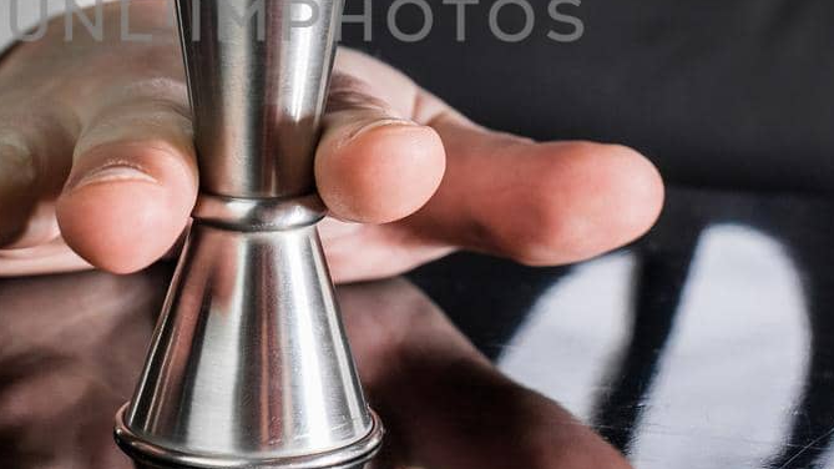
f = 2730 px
**Question:** Can u tell how long the jigger narrow waist is
Give it in mm.
**Answer:** 21 mm

**Question:** What's the camera depth reading for the jigger narrow waist?
(1) 854 mm (2) 439 mm (3) 1660 mm
**Answer:** (2)

